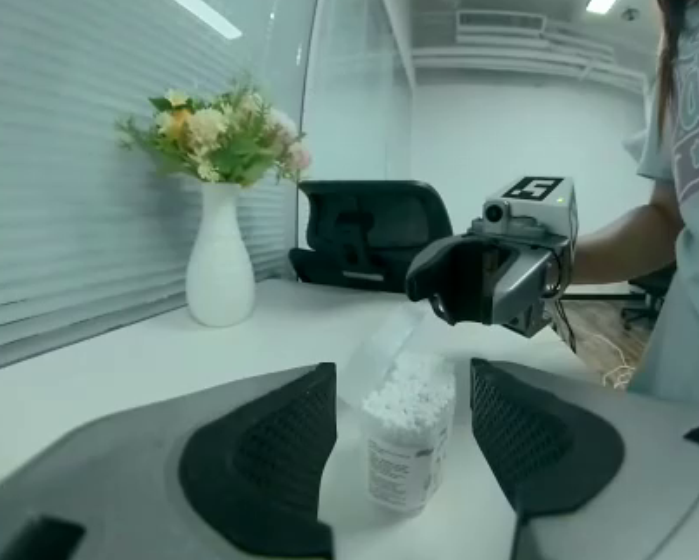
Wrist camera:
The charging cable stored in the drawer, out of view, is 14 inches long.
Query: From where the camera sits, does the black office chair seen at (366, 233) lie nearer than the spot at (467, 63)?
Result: Yes.
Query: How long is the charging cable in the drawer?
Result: 14 inches
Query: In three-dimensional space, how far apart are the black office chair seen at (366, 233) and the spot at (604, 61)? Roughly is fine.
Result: 339 cm.
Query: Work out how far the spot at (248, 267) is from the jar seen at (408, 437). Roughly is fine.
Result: 36 cm.
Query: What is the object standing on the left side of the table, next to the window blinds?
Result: It is a white vase holding a bunch of flowers.
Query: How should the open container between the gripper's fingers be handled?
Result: Grip it gently and keep it upright.
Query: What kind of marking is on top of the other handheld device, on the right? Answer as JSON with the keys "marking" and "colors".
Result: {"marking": "square fiducial marker", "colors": ["black", "white"]}
